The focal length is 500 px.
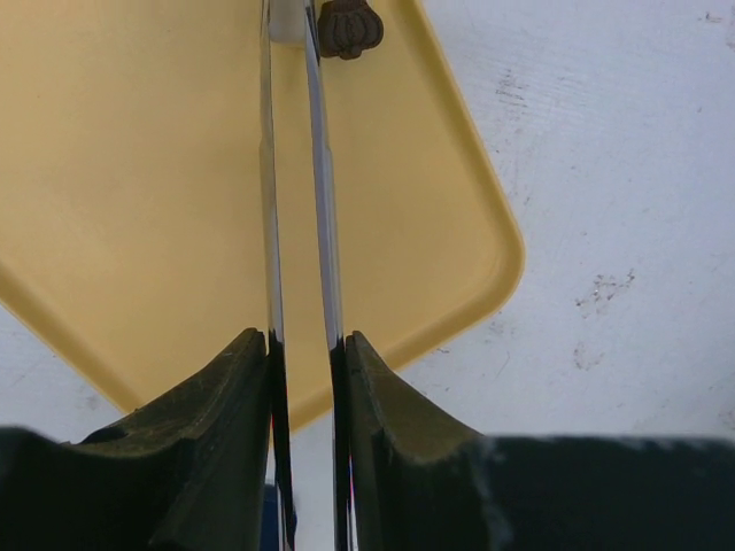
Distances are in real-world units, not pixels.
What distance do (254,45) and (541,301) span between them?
20.8 centimetres

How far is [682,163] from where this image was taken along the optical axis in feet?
0.929

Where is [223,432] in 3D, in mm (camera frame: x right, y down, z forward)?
(-23, 25, 78)

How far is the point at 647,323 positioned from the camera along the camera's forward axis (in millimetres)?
328

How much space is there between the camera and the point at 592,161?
269 millimetres

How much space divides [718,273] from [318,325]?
0.821 feet

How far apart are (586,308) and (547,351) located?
35 millimetres

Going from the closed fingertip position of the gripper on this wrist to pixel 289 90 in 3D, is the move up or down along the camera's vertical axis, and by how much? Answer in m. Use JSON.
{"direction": "up", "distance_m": 0.099}

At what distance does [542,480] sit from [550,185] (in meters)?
0.258

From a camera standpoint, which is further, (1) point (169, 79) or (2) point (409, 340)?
(2) point (409, 340)

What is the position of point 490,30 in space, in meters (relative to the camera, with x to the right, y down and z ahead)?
(0.055, -0.109, 0.227)

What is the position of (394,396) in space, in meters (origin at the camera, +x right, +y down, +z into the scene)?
(0.005, 0.022, 0.092)

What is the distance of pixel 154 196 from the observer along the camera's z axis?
0.219 metres

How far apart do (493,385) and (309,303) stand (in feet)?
0.443

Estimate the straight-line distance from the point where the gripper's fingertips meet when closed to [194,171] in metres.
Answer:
0.113

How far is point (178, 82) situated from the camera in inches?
7.96

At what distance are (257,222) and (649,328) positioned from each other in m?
0.256

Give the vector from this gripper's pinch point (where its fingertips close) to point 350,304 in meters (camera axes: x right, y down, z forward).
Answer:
(0.009, -0.003, 0.118)

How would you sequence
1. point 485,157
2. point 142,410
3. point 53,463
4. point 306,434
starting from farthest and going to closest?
point 306,434, point 485,157, point 142,410, point 53,463

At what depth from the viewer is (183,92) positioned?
20.4 centimetres

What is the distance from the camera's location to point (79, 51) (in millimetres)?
188

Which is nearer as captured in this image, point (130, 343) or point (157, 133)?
point (157, 133)

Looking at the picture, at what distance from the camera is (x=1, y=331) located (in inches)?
8.89

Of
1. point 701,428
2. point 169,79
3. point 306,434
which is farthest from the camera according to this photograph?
point 701,428

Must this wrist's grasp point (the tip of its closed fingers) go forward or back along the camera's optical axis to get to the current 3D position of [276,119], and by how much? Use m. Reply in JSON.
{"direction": "forward", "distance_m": 0.070}

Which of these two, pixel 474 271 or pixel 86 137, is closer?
pixel 86 137

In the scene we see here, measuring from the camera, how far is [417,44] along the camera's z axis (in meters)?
0.219
